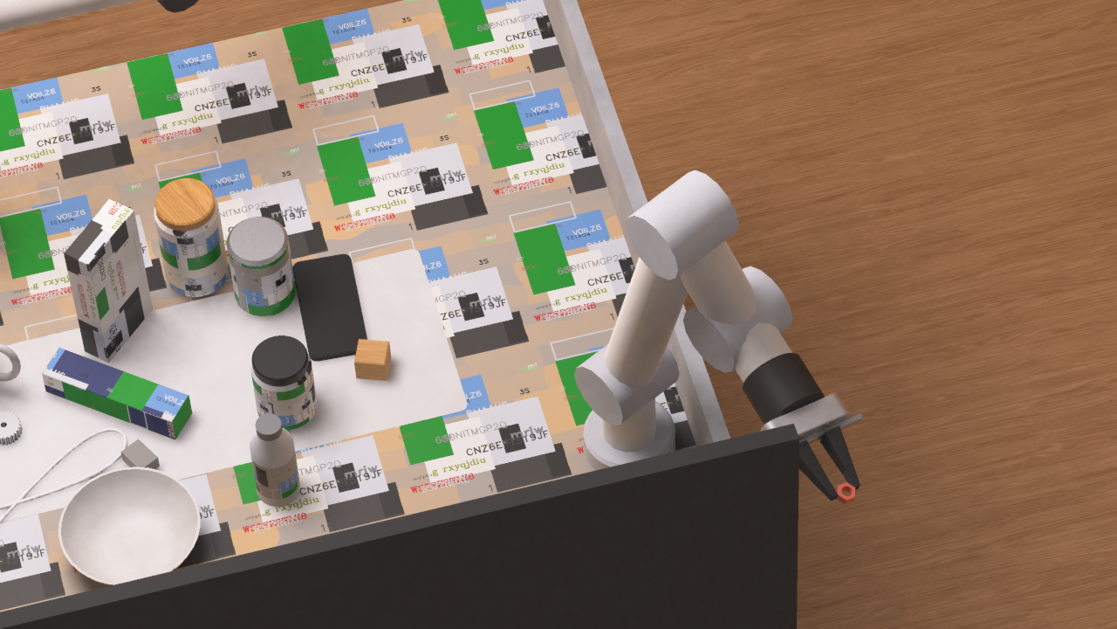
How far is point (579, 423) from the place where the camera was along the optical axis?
16.517ft

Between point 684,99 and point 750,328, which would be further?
point 684,99

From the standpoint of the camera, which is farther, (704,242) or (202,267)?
(202,267)

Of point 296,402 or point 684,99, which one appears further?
point 684,99

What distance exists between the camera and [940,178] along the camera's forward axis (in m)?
6.118

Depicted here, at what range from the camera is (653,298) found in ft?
15.238

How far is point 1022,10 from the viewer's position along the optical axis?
6.302 m

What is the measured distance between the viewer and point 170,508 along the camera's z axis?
16.280 feet

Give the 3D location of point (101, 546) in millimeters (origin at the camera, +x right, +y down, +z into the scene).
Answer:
(-533, 270, 4950)

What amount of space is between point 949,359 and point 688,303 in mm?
378

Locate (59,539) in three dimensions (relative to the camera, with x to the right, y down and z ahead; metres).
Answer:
(-0.577, 0.260, 4.907)

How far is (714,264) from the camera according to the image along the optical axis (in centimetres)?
456.6

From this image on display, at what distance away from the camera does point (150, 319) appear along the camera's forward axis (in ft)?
16.896

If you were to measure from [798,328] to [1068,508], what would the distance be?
0.475 metres

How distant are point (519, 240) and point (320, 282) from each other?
9.85 inches

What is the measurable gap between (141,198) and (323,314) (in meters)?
0.301

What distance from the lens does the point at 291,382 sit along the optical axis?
496.9 cm

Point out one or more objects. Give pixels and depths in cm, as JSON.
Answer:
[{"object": "bowl", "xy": [129, 525], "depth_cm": 496.6}, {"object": "nut", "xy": [849, 489], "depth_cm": 462.3}]
